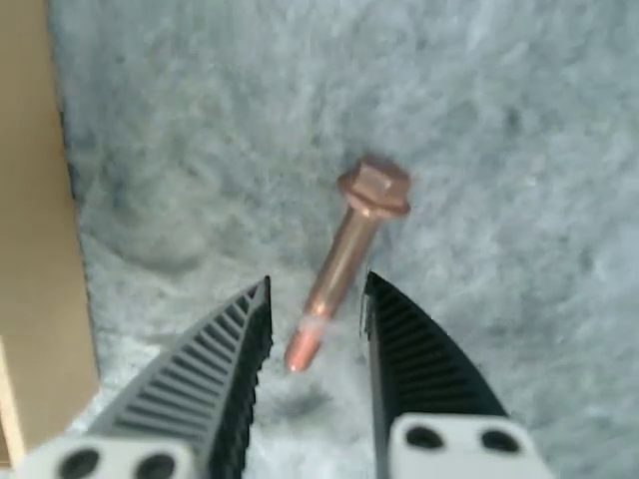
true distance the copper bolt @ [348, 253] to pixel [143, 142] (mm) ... 68
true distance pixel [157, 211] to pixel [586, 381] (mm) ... 146
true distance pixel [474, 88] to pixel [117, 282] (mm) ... 124
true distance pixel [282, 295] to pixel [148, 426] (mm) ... 71
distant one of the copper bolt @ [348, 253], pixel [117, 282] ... pixel [117, 282]
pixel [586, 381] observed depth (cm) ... 14.6
